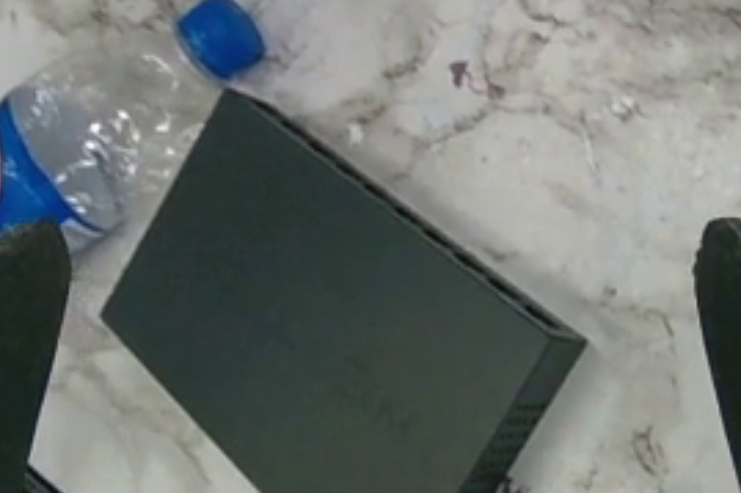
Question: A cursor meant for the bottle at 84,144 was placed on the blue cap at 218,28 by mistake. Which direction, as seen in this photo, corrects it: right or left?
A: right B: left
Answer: B: left

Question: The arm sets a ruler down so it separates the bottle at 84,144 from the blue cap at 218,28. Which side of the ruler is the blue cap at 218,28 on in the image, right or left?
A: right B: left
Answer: A: right

